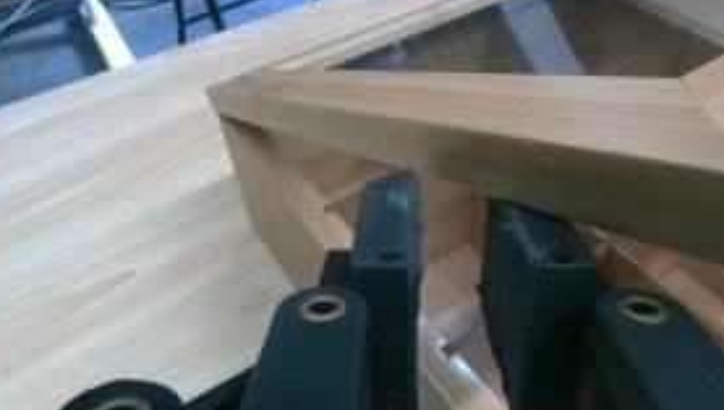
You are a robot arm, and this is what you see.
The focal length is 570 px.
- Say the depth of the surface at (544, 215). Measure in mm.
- 89 mm
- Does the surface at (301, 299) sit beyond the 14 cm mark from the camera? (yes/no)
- no
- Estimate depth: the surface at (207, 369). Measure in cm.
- 24.8 cm
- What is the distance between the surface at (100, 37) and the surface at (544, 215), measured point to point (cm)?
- 174.9 cm
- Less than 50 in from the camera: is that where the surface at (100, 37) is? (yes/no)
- no
